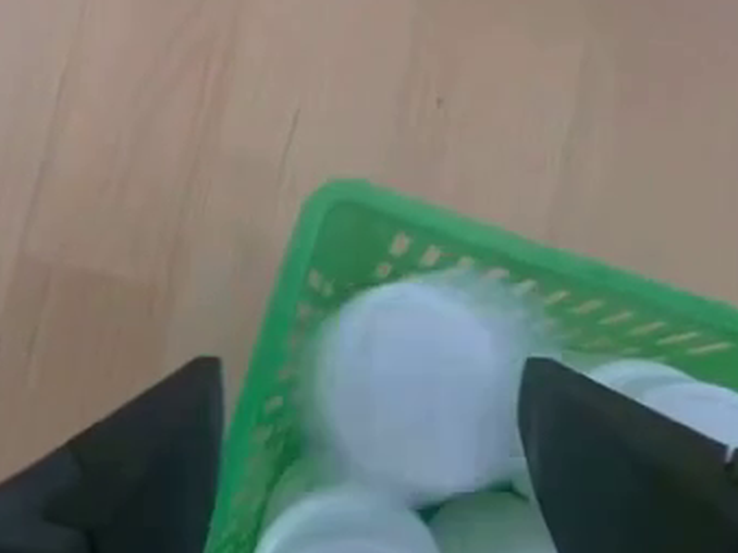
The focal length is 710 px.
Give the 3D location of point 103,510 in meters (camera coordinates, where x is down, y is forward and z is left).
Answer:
(0.021, 0.061, 0.024)

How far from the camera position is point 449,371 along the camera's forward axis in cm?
12.3

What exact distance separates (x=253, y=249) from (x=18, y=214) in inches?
2.69

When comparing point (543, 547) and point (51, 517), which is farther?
point (543, 547)

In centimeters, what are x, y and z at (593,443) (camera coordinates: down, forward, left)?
(2.0, 8.7, -2.6)

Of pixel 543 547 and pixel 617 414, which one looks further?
pixel 543 547

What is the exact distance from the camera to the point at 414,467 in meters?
0.122

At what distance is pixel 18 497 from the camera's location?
6.2 cm

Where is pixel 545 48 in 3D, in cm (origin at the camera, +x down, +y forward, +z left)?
(-6.4, 20.6, -4.9)

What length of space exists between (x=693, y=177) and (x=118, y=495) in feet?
0.616

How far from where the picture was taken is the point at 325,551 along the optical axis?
4.59 inches

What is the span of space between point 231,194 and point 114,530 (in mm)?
144

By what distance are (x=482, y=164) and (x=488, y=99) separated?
0.061 ft

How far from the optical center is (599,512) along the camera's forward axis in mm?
86

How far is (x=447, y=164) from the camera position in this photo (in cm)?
20.2

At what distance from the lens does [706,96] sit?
0.207 meters

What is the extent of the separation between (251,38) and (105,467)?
158 millimetres

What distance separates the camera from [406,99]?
0.202 meters

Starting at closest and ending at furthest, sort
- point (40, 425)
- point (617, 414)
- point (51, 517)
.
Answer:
point (51, 517)
point (617, 414)
point (40, 425)

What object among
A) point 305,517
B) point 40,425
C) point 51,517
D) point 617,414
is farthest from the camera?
point 40,425

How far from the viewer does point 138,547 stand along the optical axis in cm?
6.7

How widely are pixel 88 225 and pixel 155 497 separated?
0.140m
